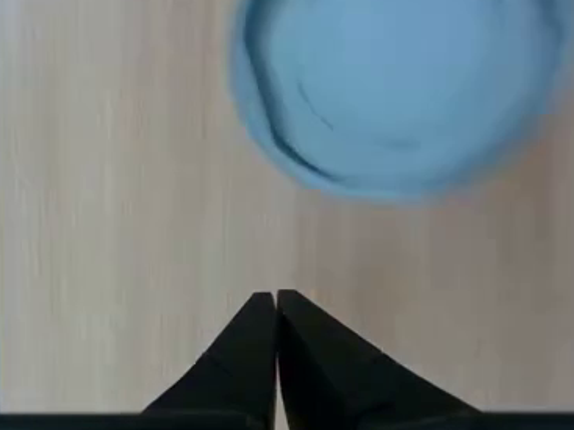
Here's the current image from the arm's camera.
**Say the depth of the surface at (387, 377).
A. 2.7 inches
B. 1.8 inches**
A. 2.7 inches

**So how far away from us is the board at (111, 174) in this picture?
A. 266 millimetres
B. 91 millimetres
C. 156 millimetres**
C. 156 millimetres

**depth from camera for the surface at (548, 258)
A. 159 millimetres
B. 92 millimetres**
A. 159 millimetres

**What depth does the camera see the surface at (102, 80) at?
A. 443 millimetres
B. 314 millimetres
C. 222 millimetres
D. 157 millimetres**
D. 157 millimetres

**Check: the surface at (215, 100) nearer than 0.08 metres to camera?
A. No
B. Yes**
A. No

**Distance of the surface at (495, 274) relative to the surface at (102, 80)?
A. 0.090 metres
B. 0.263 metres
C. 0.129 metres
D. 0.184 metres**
C. 0.129 metres

